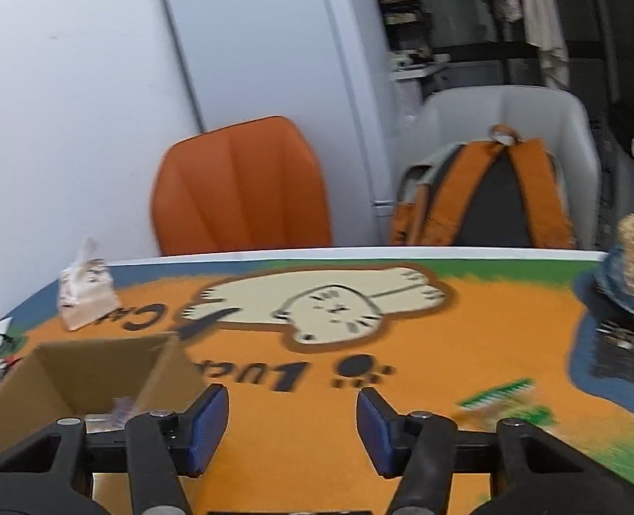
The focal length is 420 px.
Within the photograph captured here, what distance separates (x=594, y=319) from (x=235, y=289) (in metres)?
0.422

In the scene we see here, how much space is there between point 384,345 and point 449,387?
3.23 inches

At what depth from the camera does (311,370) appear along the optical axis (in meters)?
0.369

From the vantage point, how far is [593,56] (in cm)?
228.5

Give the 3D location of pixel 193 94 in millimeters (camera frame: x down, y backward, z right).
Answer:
(-493, -1178, -362)

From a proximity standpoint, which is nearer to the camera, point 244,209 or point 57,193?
point 57,193

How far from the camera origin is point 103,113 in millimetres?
922

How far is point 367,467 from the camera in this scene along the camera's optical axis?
261 mm

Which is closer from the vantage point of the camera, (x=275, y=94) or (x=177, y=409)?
(x=177, y=409)

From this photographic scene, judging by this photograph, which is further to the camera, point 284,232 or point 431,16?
point 431,16

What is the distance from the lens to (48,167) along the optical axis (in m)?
0.791

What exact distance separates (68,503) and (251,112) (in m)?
1.192

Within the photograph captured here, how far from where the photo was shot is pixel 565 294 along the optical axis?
384mm

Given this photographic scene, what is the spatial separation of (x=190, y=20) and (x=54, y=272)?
794mm

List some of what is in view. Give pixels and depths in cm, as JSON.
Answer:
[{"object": "backpack", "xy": [487, 195], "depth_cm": 72.8}, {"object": "green snack packet", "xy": [499, 397], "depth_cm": 26.4}, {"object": "box", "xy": [95, 378], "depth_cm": 30.2}, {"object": "orange chair", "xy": [242, 190], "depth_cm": 112.8}]

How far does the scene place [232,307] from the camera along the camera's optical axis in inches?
19.79

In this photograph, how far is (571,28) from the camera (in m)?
2.275

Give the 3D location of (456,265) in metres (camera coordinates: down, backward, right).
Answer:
(0.007, -0.481, 0.163)
